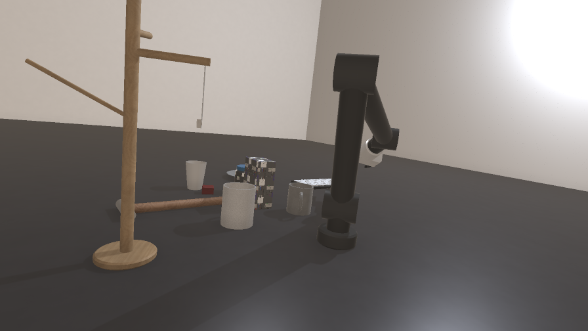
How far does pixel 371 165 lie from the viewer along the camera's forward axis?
116.8 centimetres

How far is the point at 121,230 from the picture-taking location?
0.54 metres

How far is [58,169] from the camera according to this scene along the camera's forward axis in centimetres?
116.9

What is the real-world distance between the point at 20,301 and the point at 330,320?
0.43 meters

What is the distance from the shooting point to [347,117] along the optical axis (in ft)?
2.00

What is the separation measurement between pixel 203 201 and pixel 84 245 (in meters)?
0.34

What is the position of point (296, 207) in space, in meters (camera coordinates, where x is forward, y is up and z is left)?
(0.921, -0.129, -0.009)

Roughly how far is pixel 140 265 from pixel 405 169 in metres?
2.25

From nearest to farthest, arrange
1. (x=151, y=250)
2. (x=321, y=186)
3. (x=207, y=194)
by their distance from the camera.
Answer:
(x=151, y=250) → (x=207, y=194) → (x=321, y=186)

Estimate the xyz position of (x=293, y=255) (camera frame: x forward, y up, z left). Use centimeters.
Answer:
(64.0, -19.4, 0.2)

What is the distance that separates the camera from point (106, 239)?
62.1 centimetres

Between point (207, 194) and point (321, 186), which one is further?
point (321, 186)

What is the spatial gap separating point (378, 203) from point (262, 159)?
1.722 feet

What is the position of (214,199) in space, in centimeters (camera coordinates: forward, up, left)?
(92.0, -10.4, 24.4)

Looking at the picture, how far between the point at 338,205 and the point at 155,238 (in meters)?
0.41

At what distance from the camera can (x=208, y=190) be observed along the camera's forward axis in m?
1.05

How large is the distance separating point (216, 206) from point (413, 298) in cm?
61.1

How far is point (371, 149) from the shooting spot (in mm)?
1054

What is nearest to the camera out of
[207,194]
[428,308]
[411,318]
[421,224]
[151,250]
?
[411,318]

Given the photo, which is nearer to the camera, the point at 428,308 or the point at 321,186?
the point at 428,308

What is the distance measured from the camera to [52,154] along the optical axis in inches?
57.33

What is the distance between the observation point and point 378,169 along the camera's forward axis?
2.25 meters
